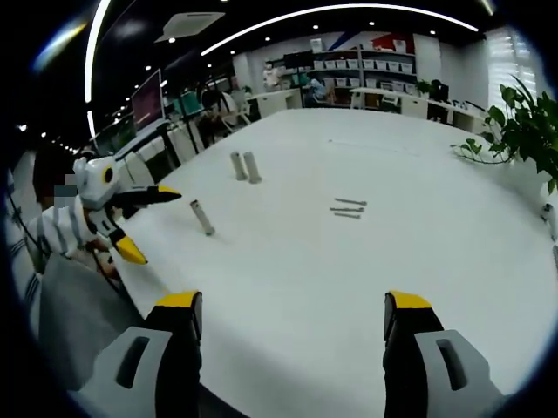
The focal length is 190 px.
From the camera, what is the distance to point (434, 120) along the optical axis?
2.372m

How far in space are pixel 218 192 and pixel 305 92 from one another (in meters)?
4.198

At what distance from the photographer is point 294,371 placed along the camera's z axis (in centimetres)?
12.2

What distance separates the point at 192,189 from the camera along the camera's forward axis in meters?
0.415

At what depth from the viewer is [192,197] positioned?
384 millimetres

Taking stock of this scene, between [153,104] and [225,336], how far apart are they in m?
0.849

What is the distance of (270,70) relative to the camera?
3.950 meters

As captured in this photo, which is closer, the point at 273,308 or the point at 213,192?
the point at 273,308

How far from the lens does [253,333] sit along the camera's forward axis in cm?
15.7

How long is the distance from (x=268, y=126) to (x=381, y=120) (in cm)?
50.1

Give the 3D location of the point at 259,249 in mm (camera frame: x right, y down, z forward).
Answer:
(-38, 48, 243)

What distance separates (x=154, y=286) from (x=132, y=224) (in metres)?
0.262

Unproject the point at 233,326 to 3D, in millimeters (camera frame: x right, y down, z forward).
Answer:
(-57, 120, 163)

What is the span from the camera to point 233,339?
153mm

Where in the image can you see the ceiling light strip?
[331,7]

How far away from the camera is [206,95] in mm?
1741

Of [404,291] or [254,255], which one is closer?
[404,291]
